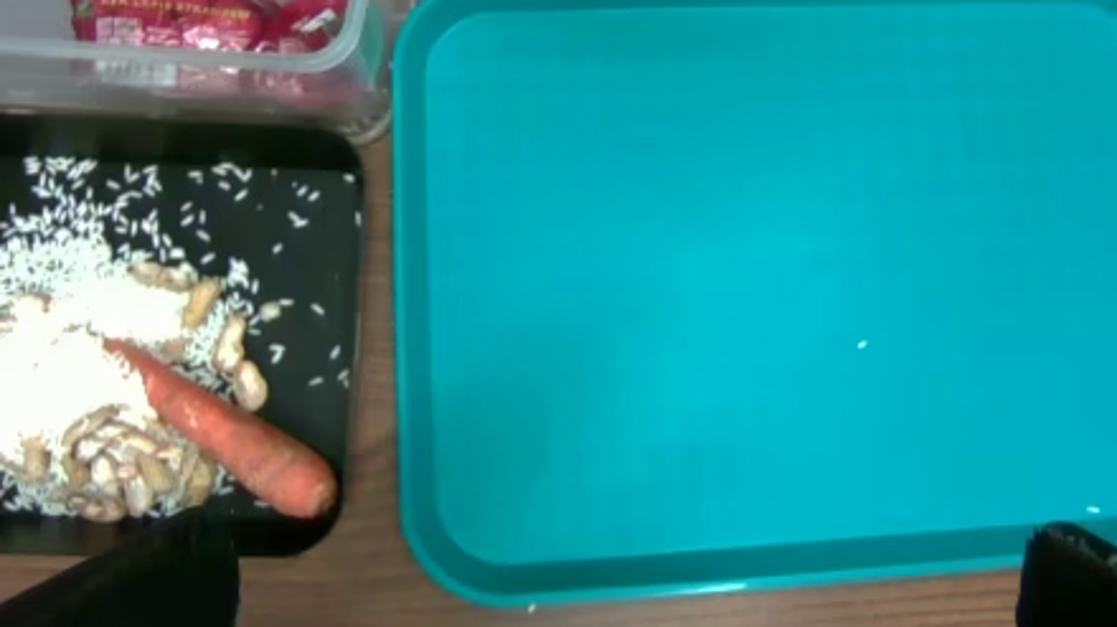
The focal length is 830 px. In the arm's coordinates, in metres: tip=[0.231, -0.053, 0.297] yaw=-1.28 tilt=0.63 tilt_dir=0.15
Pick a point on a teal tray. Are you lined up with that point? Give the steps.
Teal tray: at (813, 321)
Spot straight below the gripper: (567, 437)
Error right in the image ≈ 0.120 m
Error up in the image ≈ 0.057 m
Image right, in the arm's axes = (cos(yaw), sin(yaw)) = (cos(-1.28), sin(-1.28)) = (0.287, -0.958)
Image up, in the arm's axes = (-sin(yaw), cos(yaw)) = (0.958, 0.287)
Move = error right * image right + error up * image up = 0.120 * (0.287, -0.958) + 0.057 * (0.958, 0.287) = (0.089, -0.099) m
Goal = tip + move = (0.231, -0.053) + (0.089, -0.099) = (0.320, -0.152) m
Length of the move = sqrt(0.089^2 + (-0.099)^2) = 0.133 m
Lined up (within 0.02 m)? 0.133 >= 0.02, so no
